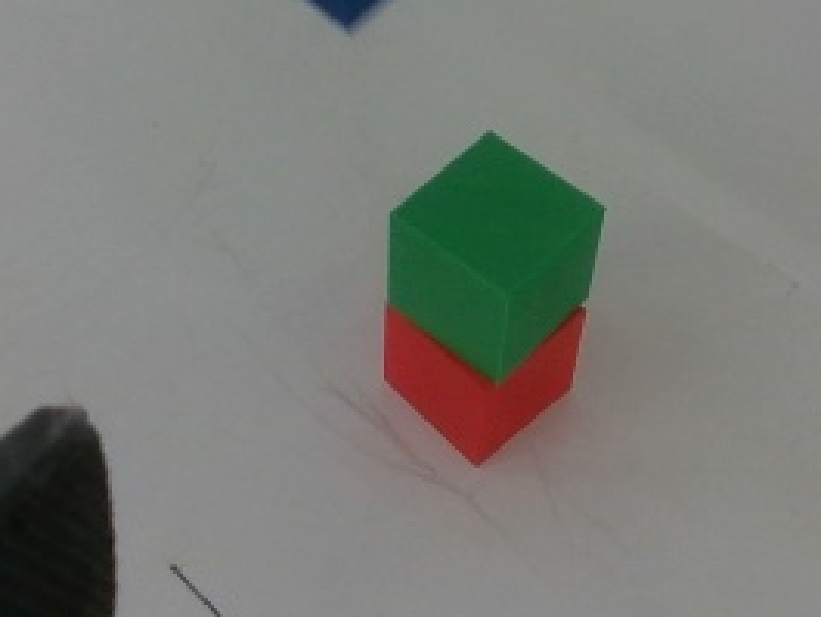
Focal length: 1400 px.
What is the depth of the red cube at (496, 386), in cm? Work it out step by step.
True size ≈ 6.4 cm
Endpoints: (391, 386), (568, 386)
Apparent size = 568 - 391 = 177 px
Distance from the camera = focal length · true size / apparent size = 1400 · 6.4 / 177 = 50.6 cm
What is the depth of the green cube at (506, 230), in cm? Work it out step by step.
True size ≈ 6.9 cm
Endpoints: (429, 334), (550, 173)
Apparent size = √((550 - 429)² + (334 - 173)²) = 201 px
Distance from the camera = focal length · true size / apparent size = 1400 · 6.9 / 201 = 48.1 cm
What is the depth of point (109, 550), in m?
0.117
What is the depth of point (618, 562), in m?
0.481
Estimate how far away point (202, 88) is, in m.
0.616
